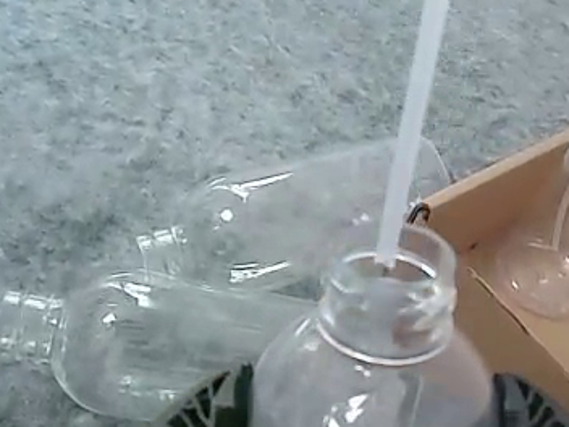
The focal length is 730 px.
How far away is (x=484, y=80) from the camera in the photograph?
1.249 feet

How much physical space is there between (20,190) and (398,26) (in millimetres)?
217

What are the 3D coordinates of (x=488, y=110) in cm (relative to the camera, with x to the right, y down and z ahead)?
(10.4, -5.3, 36.5)

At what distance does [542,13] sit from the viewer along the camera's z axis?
0.441m

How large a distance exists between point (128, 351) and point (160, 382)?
0.048 ft

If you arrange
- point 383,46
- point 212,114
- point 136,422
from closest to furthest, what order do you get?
1. point 136,422
2. point 212,114
3. point 383,46

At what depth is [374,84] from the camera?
0.354m

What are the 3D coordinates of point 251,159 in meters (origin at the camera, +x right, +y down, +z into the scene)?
(-0.013, -0.022, 0.303)

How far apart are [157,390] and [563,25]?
34.3 centimetres

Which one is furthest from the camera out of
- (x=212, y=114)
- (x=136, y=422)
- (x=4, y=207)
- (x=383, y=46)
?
(x=383, y=46)

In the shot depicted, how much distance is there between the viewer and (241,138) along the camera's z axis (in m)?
0.310

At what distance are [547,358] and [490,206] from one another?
0.256 feet

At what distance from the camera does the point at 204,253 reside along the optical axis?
26.7cm

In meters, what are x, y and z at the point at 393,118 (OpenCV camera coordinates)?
(0.051, -0.045, 0.341)

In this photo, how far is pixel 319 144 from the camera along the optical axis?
31.8 cm

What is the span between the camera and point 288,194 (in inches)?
11.58

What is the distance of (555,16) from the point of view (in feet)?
1.453

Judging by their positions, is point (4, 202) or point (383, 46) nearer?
point (4, 202)

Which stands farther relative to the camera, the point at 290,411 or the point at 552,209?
the point at 552,209

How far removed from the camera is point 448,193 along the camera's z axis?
0.239 meters

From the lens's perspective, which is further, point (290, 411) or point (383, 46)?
point (383, 46)

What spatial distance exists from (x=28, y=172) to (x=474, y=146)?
0.635ft

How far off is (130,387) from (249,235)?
0.242 feet
